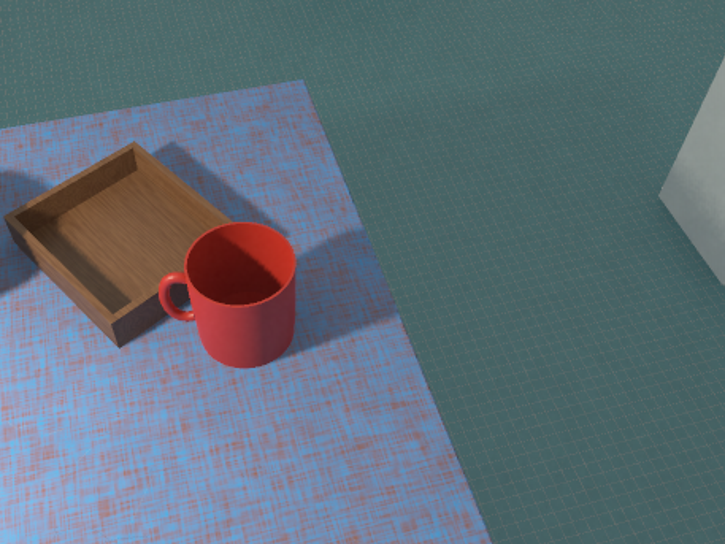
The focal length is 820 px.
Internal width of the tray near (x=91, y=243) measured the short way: 14.7 centimetres
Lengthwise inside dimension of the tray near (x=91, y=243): 16.9 centimetres
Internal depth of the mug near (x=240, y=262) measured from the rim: 9.7 centimetres
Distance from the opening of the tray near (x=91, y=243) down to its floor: 3.2 centimetres
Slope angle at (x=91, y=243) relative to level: 0 degrees
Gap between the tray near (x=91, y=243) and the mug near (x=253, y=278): 1.5 centimetres
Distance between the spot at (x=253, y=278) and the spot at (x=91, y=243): 18.0 centimetres
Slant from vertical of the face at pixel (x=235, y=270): 2 degrees
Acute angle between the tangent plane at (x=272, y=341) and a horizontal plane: 88 degrees
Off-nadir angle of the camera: 39 degrees
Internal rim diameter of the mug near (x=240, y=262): 9.3 centimetres
